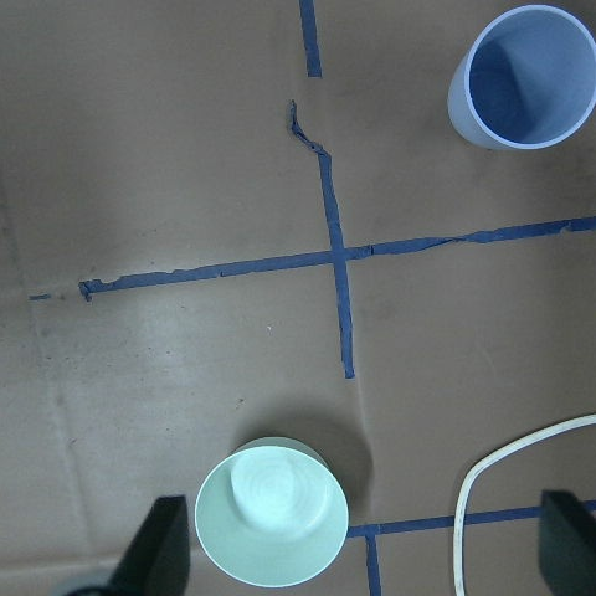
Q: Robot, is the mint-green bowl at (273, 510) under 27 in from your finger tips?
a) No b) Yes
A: b)
